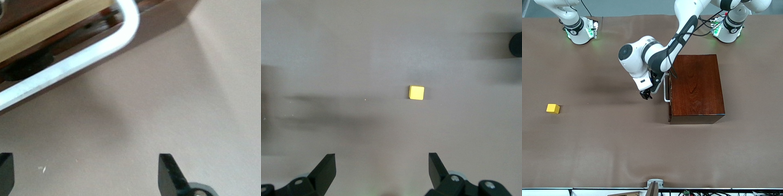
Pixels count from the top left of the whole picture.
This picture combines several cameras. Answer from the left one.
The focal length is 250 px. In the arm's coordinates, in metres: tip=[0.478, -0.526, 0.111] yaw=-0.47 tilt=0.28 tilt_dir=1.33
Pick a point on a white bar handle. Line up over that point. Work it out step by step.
White bar handle: at (55, 78)
Where the gripper would land: (99, 146)
Error right in the picture: about -0.012 m
Error up in the picture: about 0.055 m
Picture right, in the arm's axes = (cos(yaw), sin(yaw)) = (cos(-0.47), sin(-0.47)) = (0.892, -0.453)
Picture up, in the arm's axes = (-sin(yaw), cos(yaw)) = (0.453, 0.892)
Move = error right * picture right + error up * picture up = -0.012 * (0.892, -0.453) + 0.055 * (0.453, 0.892) = (0.014, 0.054) m
Target = tip + move = (0.478, -0.526) + (0.014, 0.054) = (0.492, -0.472) m
Distance to move = sqrt(0.014^2 + 0.054^2) = 0.056 m
Lined up already (within 0.02 m)? 0.056 >= 0.02, so no
